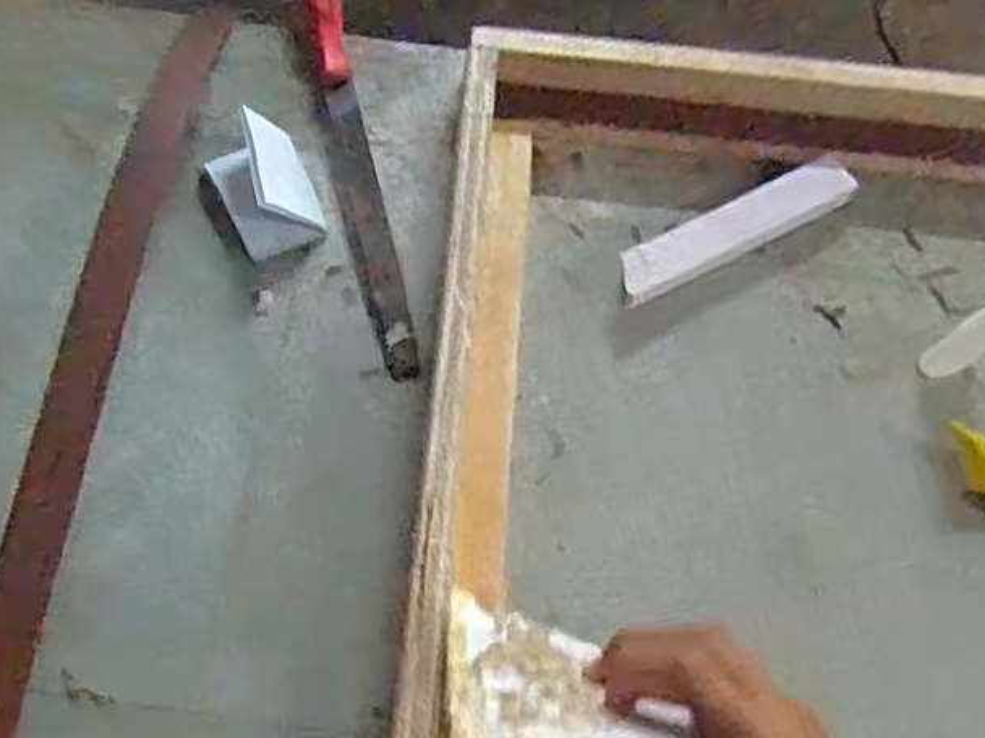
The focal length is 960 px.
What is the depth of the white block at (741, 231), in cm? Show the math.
Opposite edges: (623, 282), (850, 172)
Actual size ≈ 15.1 cm
Size in the image = sqrt((850 - 623)^2 + (282 - 172)^2) = 252 px
Depth = focal length * actual size / size in the image = 960 * 15.1 / 252 = 57.5 cm
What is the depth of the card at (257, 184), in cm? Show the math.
Opposite edges: (242, 106), (317, 244)
Actual size ≈ 9.1 cm
Size in the image = sqrt((317 - 242)^2 + (244 - 106)^2) = 157 px
Depth = focal length * actual size / size in the image = 960 * 9.1 / 157 = 55.6 cm
